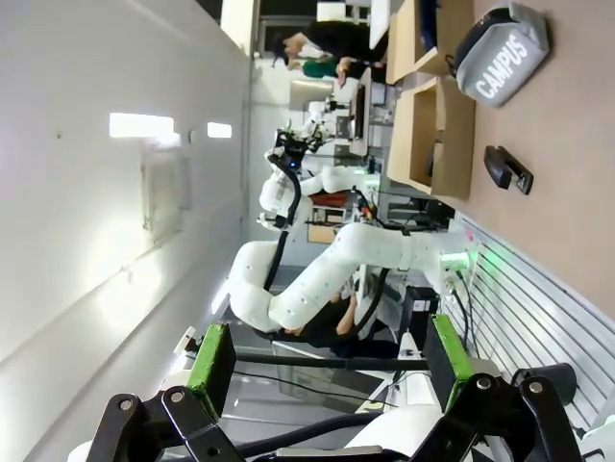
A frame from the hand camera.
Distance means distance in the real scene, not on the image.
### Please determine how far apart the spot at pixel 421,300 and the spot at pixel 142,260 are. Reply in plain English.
Looks like 2.15 m.

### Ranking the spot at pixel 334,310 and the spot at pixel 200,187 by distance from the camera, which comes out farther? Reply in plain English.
The spot at pixel 200,187 lies farther out.

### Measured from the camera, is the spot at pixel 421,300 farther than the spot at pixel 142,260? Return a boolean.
false

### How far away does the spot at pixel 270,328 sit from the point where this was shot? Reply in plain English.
0.97 m, roughly.

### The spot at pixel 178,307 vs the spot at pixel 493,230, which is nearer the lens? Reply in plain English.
I'd say the spot at pixel 493,230.

